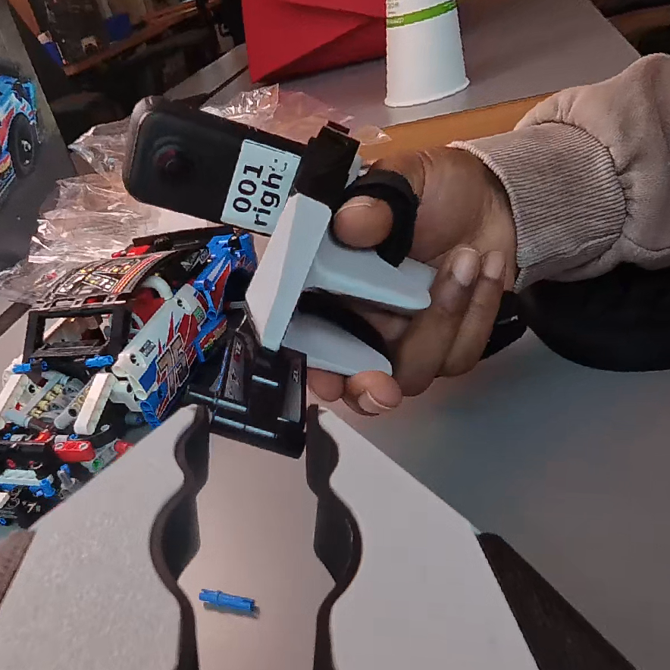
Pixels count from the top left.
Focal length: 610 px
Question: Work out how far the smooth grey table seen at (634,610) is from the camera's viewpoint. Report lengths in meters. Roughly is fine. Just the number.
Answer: 0.20

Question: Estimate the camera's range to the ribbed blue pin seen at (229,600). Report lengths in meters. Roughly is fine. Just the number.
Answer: 0.22

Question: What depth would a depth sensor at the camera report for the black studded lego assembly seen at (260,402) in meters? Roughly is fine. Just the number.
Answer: 0.16

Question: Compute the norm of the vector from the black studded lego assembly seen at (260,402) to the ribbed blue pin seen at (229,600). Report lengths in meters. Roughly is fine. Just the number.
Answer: 0.11

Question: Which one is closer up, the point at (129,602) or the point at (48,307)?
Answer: point at (129,602)

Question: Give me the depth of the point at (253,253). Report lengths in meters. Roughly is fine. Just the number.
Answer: 0.47

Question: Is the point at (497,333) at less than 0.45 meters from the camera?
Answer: yep

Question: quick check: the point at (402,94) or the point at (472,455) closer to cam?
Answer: point at (472,455)

